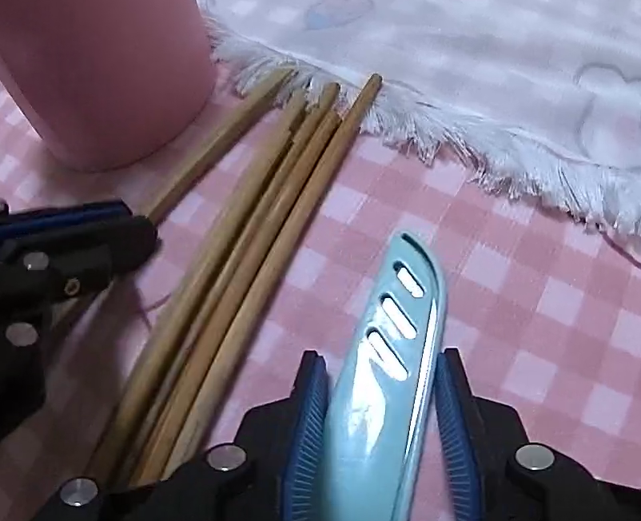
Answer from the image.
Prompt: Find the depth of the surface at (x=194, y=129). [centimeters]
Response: 18 cm.

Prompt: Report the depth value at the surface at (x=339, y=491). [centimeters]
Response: 11 cm.

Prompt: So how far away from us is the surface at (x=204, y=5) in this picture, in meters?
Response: 0.21 m.

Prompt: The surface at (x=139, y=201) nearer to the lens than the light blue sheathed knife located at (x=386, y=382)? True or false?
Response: False.

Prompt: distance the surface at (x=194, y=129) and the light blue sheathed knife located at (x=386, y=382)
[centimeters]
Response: 12 cm.

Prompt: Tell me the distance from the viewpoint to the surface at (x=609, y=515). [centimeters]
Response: 6 cm.

